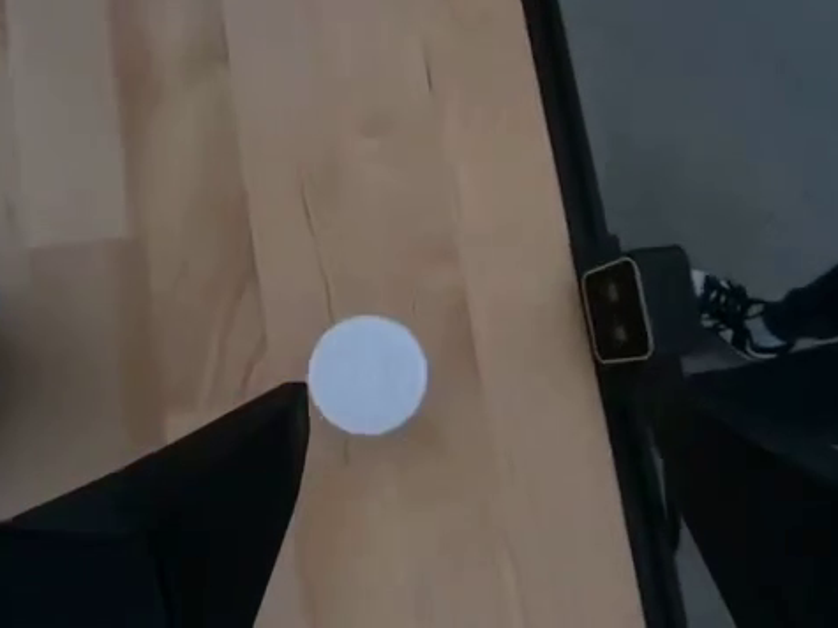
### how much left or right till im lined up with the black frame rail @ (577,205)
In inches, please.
right by 2.3 in

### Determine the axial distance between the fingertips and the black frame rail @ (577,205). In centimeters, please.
19.5 cm

